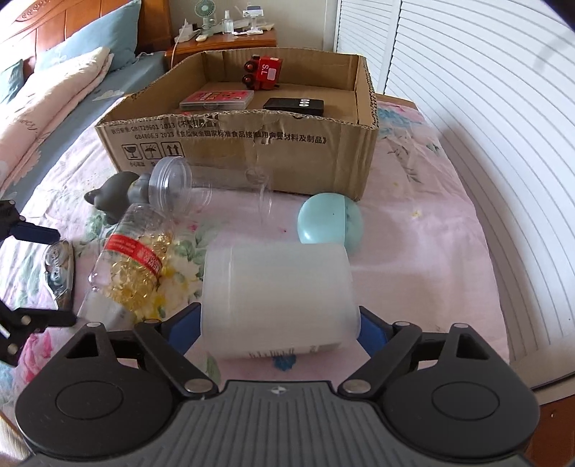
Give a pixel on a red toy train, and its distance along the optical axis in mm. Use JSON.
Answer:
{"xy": [262, 72], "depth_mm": 316}

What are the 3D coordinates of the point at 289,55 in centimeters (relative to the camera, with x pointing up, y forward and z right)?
(28.1, 32.2, 1.7)

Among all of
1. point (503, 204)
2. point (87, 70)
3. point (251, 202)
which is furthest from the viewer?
point (87, 70)

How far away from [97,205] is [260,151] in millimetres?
144

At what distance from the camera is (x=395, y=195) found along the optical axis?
232 millimetres

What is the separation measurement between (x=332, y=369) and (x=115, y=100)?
0.898 metres

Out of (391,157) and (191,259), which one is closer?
(191,259)

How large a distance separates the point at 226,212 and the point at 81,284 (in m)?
0.146

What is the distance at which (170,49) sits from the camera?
875 millimetres

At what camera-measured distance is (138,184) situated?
0.621 feet

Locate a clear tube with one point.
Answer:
(215,183)

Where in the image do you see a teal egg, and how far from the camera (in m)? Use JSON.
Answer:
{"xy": [329, 223], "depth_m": 0.190}

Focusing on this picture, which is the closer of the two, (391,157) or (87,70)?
(391,157)

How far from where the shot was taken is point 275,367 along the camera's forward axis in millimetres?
153

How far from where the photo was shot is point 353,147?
0.177m

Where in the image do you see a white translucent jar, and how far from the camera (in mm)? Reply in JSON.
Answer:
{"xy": [276, 298], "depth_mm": 114}

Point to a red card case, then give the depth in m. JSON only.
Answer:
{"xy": [215, 100], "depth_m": 0.293}

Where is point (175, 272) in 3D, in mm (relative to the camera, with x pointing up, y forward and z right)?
(-20, 191, -77)

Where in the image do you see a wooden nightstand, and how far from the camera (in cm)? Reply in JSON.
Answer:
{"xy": [223, 39], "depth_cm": 87.9}

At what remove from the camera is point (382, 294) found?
178mm

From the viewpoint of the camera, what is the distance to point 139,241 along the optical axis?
0.161 metres

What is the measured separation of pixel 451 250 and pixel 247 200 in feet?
0.600

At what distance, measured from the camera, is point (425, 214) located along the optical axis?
0.713 ft
